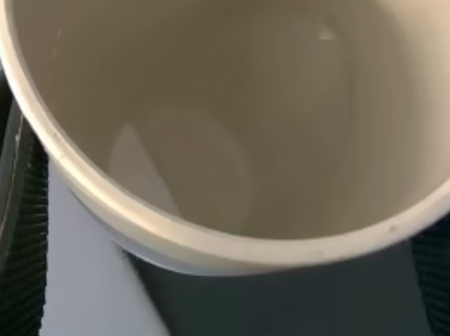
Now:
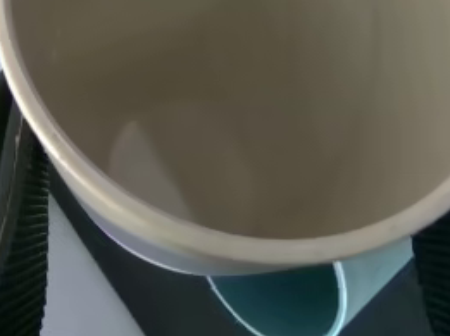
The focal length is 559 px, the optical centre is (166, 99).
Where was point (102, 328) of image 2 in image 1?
[71, 226]
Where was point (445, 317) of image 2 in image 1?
on the gripper
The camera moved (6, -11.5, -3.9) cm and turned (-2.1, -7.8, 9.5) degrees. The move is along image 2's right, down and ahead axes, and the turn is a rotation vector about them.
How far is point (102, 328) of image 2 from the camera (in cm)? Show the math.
Same point in image 1: (71, 226)
Lens distortion: small
Without the rotation = (71, 226) rotated by (2.1, 7.8, -9.5) degrees = (168, 211)
Parallax in y = 211 - 328 = -117 px
Pixels from centre = 211 - 99 = 112 px
Depth = (focal length * move down - pixels from centre * move ahead) / parallax = (559 * (-11.5) - 112 * (-3.9)) / (-117) = (-6428.5 - (-436.8)) / (-117) = -5991.7 / (-117) = 51.2 cm
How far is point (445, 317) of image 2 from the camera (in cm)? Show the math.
Same point in image 1: it moves with the camera, so can't triangulate
Depth ~ 8.9 cm
